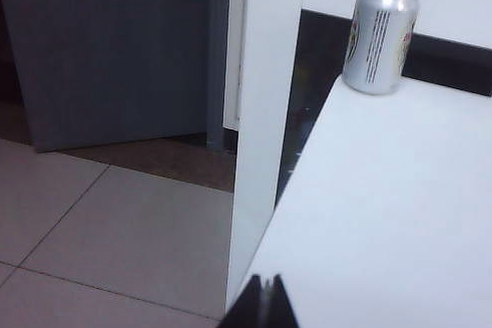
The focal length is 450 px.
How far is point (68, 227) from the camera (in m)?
1.282
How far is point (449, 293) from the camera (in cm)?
29.3
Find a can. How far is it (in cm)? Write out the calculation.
Location: (381, 35)
Endpoints: (350, 29), (410, 41)
Size in pixels = √((410 − 350)² + (41 − 29)²) = 61 px
Actual size ≈ 6.3 cm
Distance from the camera = focal length × actual size / size in pixels = 450 × 6.3 / 61 = 46.5 cm
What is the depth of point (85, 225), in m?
1.293
